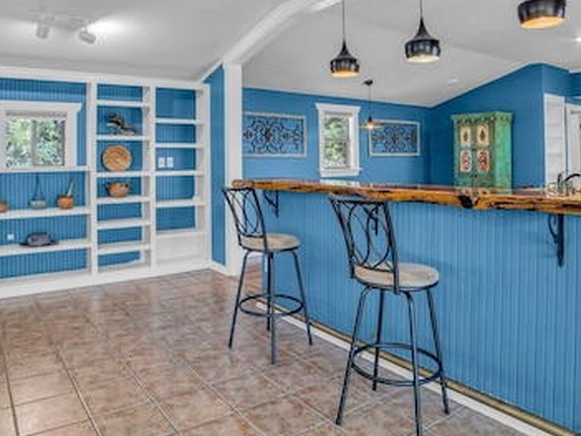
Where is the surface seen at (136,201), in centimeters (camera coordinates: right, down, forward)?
(-180, -21, 548)

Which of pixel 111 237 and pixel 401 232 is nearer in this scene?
pixel 401 232

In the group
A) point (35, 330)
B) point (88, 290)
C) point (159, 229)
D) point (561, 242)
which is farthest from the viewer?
point (159, 229)

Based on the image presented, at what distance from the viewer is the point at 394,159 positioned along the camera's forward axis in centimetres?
876

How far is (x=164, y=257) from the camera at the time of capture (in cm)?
597

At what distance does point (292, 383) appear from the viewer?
296 centimetres

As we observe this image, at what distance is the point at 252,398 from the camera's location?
2.78m

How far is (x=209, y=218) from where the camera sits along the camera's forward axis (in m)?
5.91

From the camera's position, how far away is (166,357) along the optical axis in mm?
3333

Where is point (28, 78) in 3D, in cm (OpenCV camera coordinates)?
(-283, -151, 490)

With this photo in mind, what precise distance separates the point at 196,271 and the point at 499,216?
399 cm

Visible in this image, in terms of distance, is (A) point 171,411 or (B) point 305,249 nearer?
(A) point 171,411

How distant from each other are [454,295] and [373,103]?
6107mm

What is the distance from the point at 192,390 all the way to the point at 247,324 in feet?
3.77

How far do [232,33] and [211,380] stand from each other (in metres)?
3.31

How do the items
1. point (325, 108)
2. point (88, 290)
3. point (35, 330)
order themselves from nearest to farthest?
point (35, 330) < point (88, 290) < point (325, 108)

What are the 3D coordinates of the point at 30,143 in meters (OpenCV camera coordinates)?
(-2.93, -0.84, 5.16)

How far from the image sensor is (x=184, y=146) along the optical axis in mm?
5707

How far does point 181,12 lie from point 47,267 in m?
3.27

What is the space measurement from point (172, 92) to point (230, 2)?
221 cm

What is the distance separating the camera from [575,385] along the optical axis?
230cm

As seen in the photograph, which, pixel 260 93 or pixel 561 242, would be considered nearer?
pixel 561 242

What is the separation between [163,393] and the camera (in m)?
2.83
